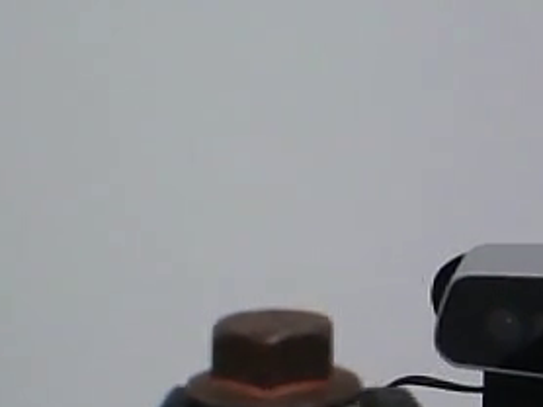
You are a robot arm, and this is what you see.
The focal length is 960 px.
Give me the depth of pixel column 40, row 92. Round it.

23 in

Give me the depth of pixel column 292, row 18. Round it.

22 in

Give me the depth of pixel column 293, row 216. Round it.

23 in

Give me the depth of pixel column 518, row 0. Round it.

21 in

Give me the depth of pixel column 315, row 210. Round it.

23 in

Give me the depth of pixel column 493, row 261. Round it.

9 in

